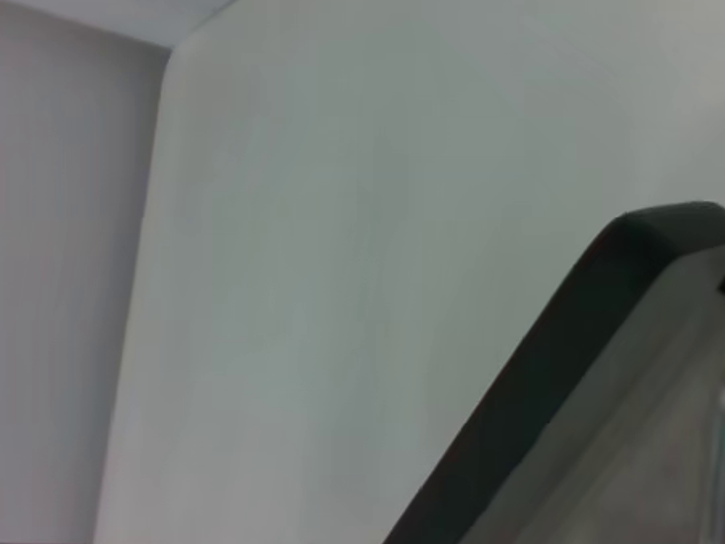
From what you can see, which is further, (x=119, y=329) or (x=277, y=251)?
(x=119, y=329)

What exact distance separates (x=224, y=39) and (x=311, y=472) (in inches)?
12.58

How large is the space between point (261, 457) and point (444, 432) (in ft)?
0.501

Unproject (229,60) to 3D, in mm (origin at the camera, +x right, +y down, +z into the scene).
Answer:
(-84, -134, 629)

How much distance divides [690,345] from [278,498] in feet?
0.849

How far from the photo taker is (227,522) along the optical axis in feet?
1.671

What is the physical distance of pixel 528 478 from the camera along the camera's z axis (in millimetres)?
241

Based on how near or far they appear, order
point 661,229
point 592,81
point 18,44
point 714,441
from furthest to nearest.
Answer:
point 18,44 > point 592,81 > point 714,441 > point 661,229

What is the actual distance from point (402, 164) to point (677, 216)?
0.736 feet

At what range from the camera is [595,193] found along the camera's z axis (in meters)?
0.319

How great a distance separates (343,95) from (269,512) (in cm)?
20.7

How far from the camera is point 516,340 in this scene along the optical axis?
0.340 metres

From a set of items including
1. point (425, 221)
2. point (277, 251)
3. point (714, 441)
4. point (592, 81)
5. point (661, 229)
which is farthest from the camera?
point (277, 251)

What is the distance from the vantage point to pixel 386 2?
0.470m

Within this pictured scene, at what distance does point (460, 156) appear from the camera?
1.285ft

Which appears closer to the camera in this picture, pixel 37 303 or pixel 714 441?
pixel 714 441

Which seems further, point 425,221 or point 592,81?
point 425,221

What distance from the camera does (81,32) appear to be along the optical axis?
692 mm

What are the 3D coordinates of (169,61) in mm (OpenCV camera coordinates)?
(-138, -151, 720)

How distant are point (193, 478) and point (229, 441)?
0.155 feet

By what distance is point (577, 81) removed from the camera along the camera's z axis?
13.35 inches

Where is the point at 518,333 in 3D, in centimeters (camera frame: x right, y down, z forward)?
(5.5, 2.2, 33.9)

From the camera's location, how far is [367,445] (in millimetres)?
409
